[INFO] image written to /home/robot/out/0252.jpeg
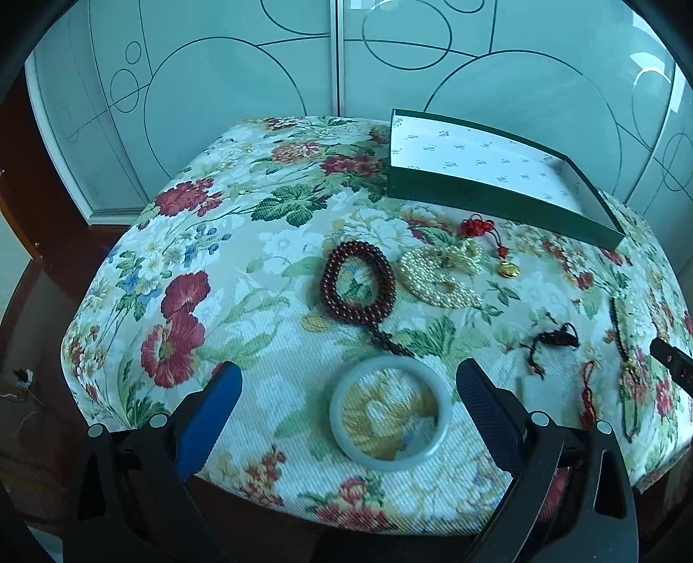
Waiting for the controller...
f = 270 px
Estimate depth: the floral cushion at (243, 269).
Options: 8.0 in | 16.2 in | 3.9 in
8.0 in
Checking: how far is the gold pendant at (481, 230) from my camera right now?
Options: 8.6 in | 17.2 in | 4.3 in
8.6 in
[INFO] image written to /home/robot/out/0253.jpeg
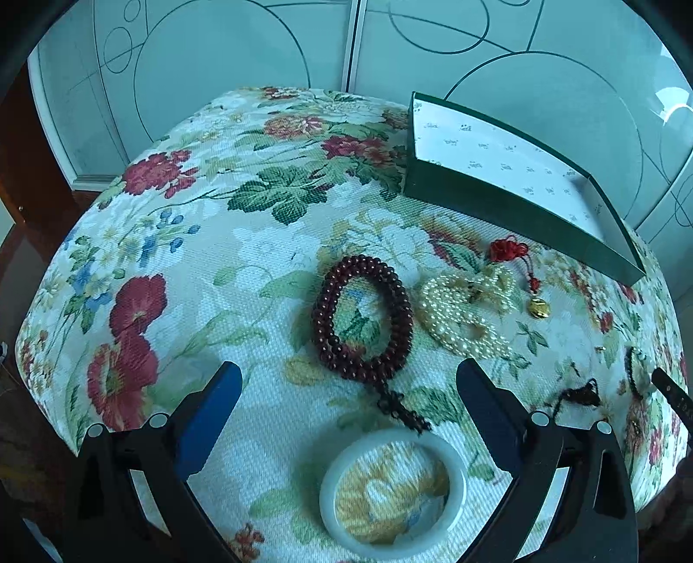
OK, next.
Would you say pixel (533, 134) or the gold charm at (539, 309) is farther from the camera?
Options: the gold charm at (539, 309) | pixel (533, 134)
pixel (533, 134)
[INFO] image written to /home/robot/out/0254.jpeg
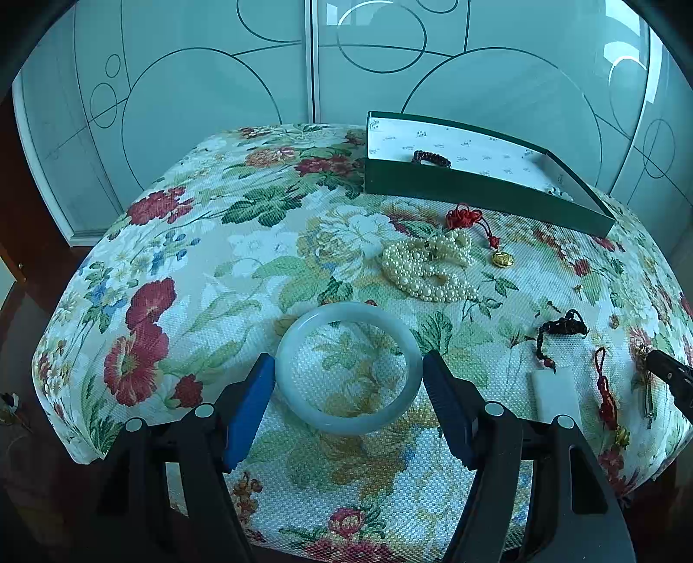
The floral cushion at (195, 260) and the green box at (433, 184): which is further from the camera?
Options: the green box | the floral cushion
the green box
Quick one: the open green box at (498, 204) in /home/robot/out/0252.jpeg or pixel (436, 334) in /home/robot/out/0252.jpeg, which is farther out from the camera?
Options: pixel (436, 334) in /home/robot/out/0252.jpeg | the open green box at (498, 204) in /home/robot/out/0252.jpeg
the open green box at (498, 204) in /home/robot/out/0252.jpeg
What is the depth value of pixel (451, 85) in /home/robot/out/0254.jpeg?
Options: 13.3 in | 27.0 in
13.3 in
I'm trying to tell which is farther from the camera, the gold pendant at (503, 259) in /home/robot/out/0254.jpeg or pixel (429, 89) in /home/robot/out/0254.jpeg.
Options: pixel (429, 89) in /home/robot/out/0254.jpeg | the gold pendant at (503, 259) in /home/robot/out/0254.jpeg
pixel (429, 89) in /home/robot/out/0254.jpeg
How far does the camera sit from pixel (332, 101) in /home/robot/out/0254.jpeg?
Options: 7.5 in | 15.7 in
15.7 in
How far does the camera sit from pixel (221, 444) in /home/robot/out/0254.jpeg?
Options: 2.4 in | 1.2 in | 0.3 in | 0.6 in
2.4 in
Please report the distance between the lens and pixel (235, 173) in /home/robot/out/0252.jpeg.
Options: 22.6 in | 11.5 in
11.5 in
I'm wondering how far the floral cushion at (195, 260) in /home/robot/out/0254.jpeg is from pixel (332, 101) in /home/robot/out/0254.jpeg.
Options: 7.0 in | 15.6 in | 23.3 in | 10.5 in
15.6 in
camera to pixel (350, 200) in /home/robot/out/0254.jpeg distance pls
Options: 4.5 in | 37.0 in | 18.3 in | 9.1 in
9.1 in
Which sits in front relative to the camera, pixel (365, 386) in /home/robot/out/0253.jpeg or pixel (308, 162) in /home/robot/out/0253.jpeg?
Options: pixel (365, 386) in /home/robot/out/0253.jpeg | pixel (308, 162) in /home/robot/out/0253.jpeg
pixel (365, 386) in /home/robot/out/0253.jpeg
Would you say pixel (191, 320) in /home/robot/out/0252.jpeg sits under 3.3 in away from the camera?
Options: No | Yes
No
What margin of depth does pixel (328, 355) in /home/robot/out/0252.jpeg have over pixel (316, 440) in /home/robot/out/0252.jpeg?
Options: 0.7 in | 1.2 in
1.2 in
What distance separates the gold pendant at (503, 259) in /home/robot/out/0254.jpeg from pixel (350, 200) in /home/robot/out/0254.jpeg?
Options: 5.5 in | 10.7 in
5.5 in
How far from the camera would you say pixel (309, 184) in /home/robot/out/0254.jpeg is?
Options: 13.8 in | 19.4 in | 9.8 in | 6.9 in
9.8 in
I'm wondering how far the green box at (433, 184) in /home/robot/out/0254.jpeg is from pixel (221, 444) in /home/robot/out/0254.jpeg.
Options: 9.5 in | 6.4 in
9.5 in
